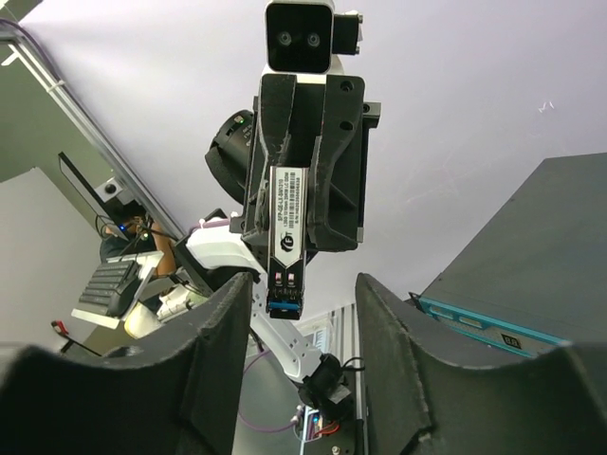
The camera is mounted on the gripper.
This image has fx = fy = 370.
Report the point-to-point distance between the point at x=97, y=122 and the point at x=148, y=144. (in meters) Format: JSON -> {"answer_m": 0.120}
Along the viewing direction, how far away is the point at x=346, y=29? (in meters) Format: JSON -> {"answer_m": 0.232}
From where the camera is, is the point at x=37, y=106 the more distant one compared to the point at x=320, y=434? Format: JSON -> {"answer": true}
how much deeper in the frame is the point at x=148, y=144 than the point at x=216, y=335
(in meters) Format: JSON -> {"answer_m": 0.745}
Okay, the point at x=97, y=122 versus the point at x=187, y=245: which one's closer to the camera? Format: JSON -> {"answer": "point at x=187, y=245"}
If you measured straight from the point at x=37, y=106 to the point at x=187, y=245 with a ruler, what would you get? (in meters) Format: JSON -> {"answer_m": 2.009}
